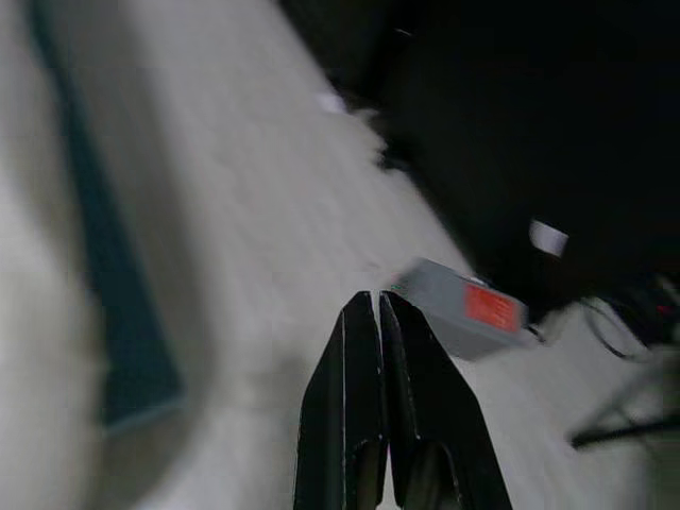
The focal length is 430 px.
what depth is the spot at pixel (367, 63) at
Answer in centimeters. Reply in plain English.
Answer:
Its depth is about 82 centimetres.
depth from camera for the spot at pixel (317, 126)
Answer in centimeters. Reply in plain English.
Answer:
The spot at pixel (317, 126) sits about 85 centimetres away.
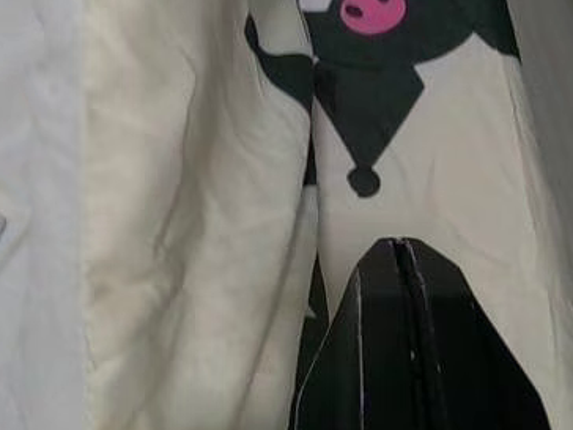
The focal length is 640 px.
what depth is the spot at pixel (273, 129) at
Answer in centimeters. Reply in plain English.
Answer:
Its depth is about 23 centimetres.
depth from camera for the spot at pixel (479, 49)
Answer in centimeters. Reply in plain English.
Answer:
The spot at pixel (479, 49) sits about 35 centimetres away.
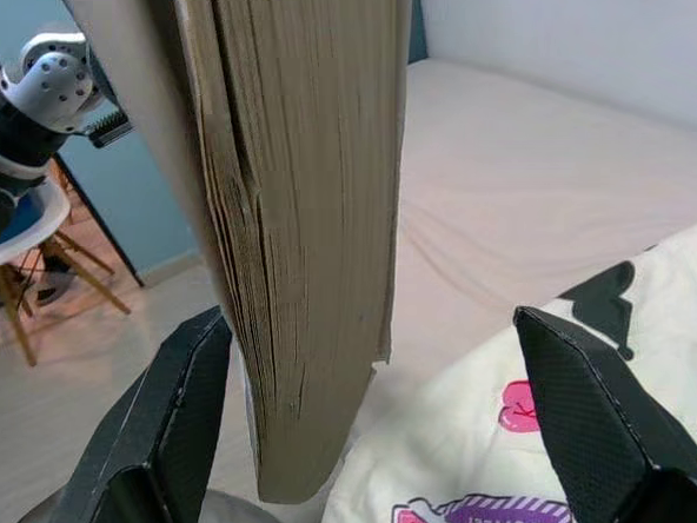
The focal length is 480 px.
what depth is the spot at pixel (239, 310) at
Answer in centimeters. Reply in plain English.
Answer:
Its depth is about 9 centimetres.
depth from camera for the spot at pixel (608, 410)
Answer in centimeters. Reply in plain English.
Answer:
The spot at pixel (608, 410) sits about 8 centimetres away.
